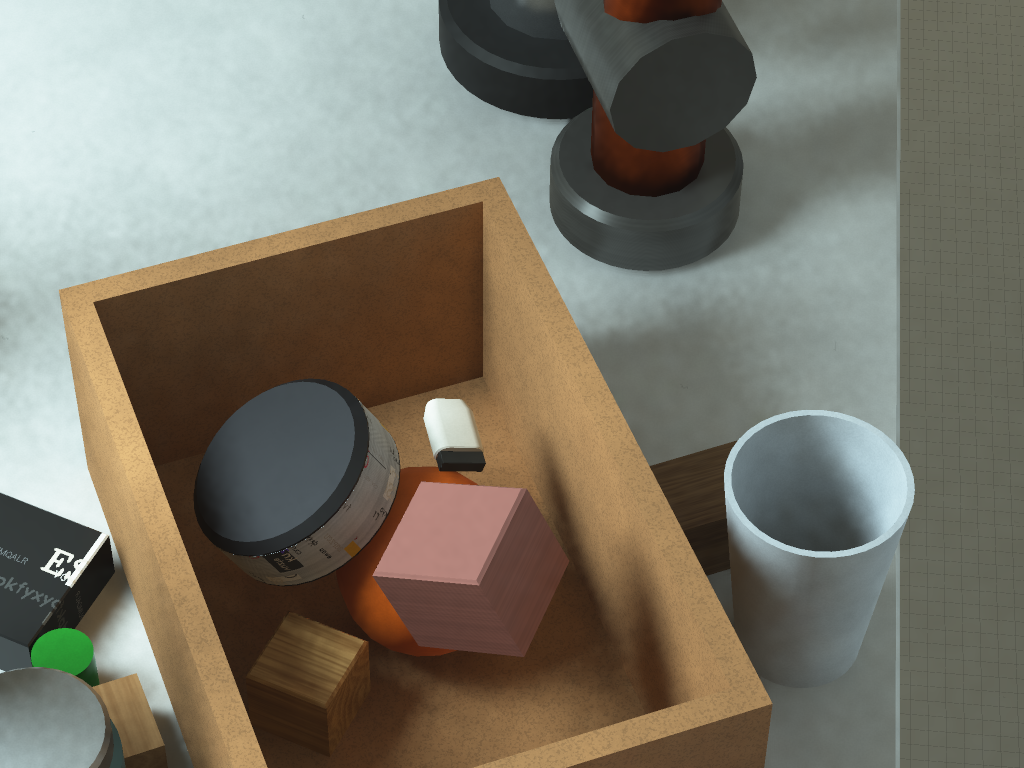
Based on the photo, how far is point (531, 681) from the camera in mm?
1242

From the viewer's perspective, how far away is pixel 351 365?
1.32m

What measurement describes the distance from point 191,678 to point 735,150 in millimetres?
432

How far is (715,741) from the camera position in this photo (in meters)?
1.10

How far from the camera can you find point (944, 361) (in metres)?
2.21

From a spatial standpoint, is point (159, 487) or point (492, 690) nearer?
point (159, 487)

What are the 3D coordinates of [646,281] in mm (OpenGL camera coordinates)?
(65, 50, -1401)

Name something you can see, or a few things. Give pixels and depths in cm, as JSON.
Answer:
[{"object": "plug", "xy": [454, 436], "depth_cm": 122.7}, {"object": "cup", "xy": [817, 508], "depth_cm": 124.1}]

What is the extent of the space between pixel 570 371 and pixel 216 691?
212mm

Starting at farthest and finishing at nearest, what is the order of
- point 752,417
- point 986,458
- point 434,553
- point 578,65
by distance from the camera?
point 986,458 > point 578,65 > point 752,417 > point 434,553

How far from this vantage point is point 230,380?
1294 mm

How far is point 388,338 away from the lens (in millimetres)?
1312

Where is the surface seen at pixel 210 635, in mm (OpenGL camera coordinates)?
(-116, -97, -1113)

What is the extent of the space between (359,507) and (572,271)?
0.26 metres

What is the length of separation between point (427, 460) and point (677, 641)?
0.21 metres

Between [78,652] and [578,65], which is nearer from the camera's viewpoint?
[78,652]

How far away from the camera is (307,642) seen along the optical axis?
1.21m

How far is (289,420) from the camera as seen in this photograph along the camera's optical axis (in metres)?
1.21
